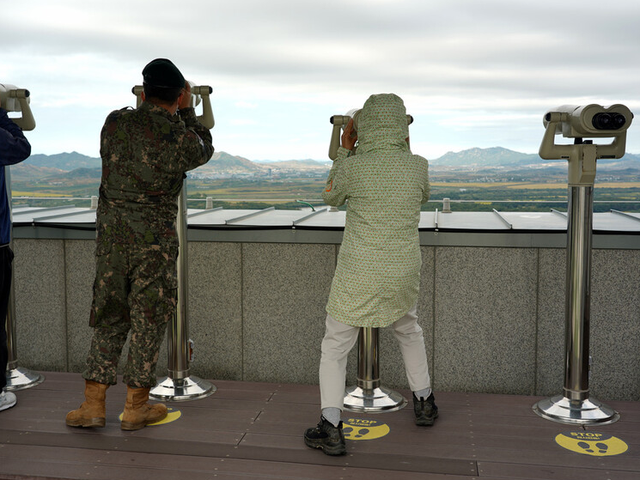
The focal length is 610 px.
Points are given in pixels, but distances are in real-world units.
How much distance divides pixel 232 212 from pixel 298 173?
0.79 metres

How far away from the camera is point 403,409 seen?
10.2ft

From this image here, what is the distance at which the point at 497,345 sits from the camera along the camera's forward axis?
3416 millimetres

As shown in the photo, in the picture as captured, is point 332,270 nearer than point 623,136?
No

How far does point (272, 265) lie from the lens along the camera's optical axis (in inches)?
140

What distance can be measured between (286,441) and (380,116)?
4.76ft

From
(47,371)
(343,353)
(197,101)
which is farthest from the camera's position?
(47,371)

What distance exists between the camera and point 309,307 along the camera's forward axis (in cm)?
354

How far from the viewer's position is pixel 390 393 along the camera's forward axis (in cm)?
323

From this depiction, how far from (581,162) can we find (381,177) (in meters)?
1.06

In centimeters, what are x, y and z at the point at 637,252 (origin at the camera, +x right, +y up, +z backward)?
(164, -6, -324)

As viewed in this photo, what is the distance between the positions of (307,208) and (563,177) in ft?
5.45

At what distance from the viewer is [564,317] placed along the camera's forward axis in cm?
317

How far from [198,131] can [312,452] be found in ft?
4.90

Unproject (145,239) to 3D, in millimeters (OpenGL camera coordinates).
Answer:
(-752, 4, -2595)

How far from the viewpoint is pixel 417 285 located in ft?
8.80

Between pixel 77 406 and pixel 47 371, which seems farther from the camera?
pixel 47 371

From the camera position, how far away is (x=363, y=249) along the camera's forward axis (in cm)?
255

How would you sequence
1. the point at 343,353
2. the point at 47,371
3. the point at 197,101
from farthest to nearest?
the point at 47,371, the point at 197,101, the point at 343,353

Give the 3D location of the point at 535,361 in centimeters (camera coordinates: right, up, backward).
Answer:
(118, -67, -340)

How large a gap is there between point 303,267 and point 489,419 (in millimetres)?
1269

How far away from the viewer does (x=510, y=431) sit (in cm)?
282

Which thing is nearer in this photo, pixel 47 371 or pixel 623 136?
pixel 623 136
